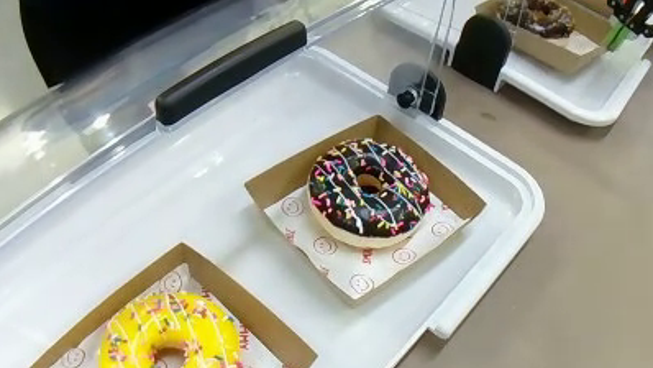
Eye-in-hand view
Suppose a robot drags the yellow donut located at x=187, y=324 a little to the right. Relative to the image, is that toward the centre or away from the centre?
toward the centre

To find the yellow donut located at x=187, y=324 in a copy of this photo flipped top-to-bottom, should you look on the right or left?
left

